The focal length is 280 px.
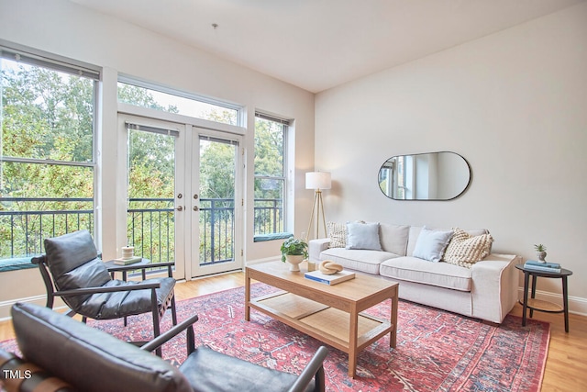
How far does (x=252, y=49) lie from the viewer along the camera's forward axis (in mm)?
3682

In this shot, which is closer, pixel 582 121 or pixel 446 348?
pixel 446 348

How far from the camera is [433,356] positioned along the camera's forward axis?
1.99m

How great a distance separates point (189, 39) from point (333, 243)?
3166 mm

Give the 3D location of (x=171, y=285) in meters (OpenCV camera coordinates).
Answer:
(-0.93, 0.68, 2.16)

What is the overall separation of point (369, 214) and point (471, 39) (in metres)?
2.56

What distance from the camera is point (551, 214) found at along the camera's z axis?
114 inches

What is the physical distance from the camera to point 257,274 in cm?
250

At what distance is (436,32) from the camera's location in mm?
3248

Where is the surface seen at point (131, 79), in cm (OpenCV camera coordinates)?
(-188, -135, 329)

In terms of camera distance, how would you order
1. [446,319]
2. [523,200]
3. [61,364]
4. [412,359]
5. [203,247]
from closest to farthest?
[61,364] → [412,359] → [446,319] → [523,200] → [203,247]

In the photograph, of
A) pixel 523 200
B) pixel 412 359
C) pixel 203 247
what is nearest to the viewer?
pixel 412 359

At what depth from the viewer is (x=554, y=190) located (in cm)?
289

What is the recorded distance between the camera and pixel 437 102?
3.70 meters

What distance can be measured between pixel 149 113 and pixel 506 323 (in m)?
4.26

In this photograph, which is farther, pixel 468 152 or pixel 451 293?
pixel 468 152

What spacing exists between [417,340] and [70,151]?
145 inches

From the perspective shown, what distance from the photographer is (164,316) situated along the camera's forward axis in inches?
102

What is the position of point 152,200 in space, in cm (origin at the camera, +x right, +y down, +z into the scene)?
(-171, 6, 345)

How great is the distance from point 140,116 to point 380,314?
337cm

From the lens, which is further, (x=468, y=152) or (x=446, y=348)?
(x=468, y=152)

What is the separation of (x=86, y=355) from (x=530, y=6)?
4180 mm

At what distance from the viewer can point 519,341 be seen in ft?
7.27
